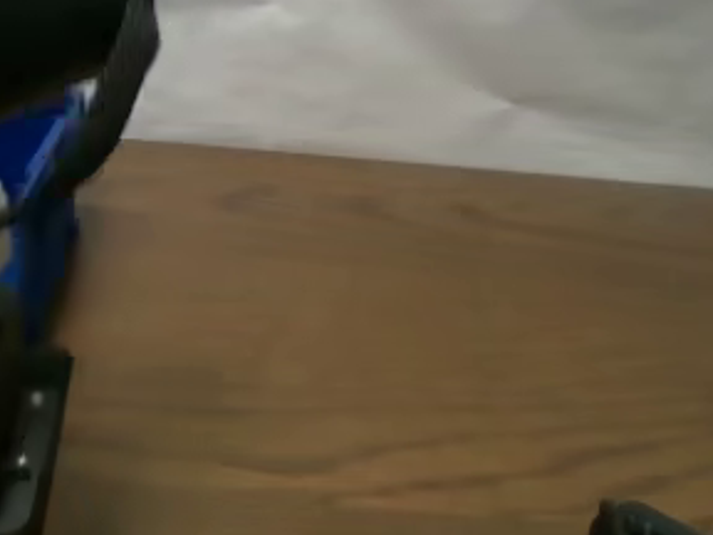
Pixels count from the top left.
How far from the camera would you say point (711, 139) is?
About 627 millimetres
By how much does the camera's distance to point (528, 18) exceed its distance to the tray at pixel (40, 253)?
About 194 millimetres
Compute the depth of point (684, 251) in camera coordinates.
About 568 millimetres
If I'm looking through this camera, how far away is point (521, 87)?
About 586 millimetres
